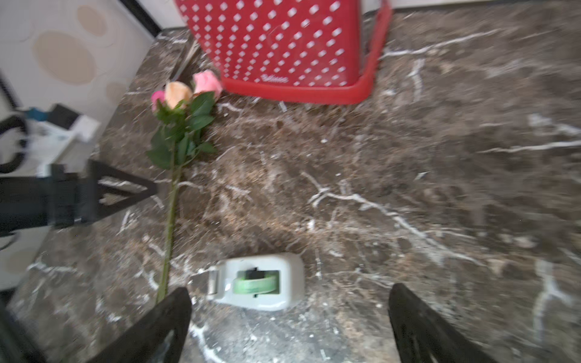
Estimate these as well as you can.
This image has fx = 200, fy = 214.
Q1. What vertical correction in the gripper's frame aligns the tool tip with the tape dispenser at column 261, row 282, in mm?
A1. down 105

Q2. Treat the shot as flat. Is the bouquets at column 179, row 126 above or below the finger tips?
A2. above

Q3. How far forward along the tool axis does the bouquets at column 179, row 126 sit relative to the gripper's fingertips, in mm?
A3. 321

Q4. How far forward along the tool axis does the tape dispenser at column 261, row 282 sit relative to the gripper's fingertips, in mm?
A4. 90

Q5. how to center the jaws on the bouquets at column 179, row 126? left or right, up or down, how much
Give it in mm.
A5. left 210 and up 2

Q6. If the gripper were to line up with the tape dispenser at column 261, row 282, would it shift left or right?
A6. left

